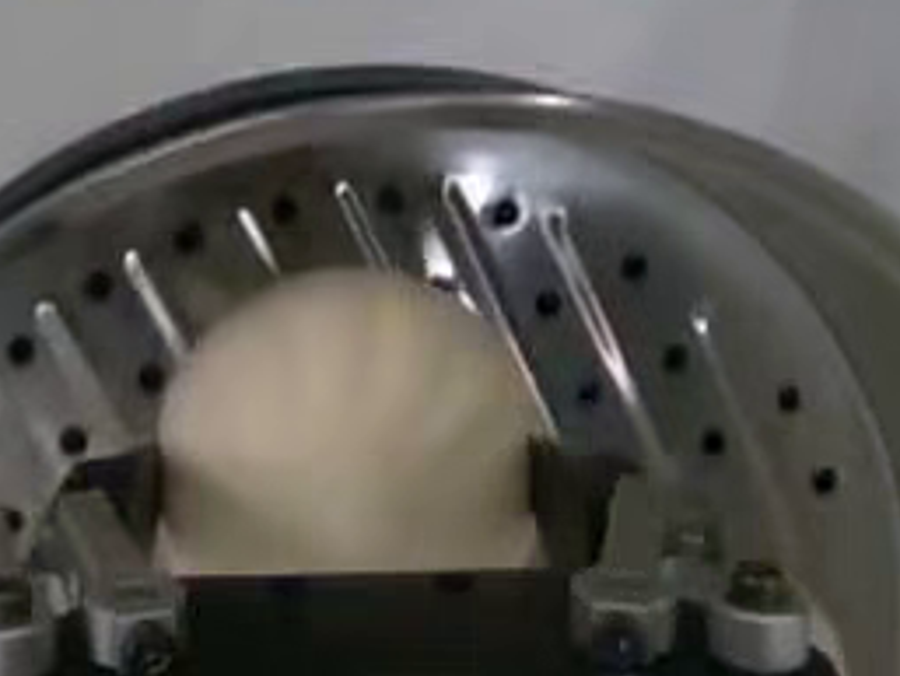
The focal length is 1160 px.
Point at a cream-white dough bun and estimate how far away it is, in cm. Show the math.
Position in the image: (348, 418)
Endpoints: (159, 420), (537, 420)
Apparent size = 537 - 159 = 378 px
Physical size ~ 7.4 cm
Distance from the camera = focal length * physical size / apparent size = 1160 * 7.4 / 378 = 22.7 cm
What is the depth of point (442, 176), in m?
0.263
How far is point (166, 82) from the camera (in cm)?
40.5
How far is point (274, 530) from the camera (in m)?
0.211
